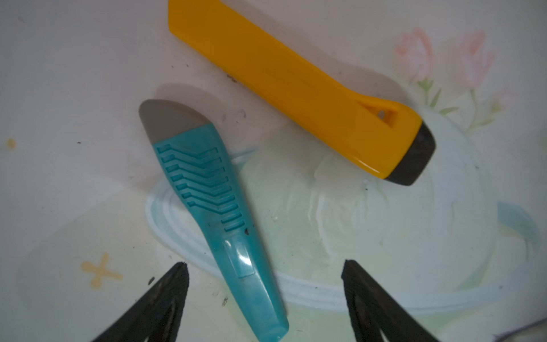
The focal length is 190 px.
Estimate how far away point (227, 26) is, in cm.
9.2
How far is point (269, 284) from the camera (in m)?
0.119
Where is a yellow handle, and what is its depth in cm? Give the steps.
Pixel: (333, 112)
Edge pixels: (168, 15), (407, 150)
Apparent span = sqrt((407 - 168)^2 + (150 - 15)^2) = 274 px
True span ≈ 13.4 cm
Depth = focal length * true span / apparent span = 190 * 13.4 / 274 = 9.3 cm
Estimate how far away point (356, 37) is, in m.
0.107
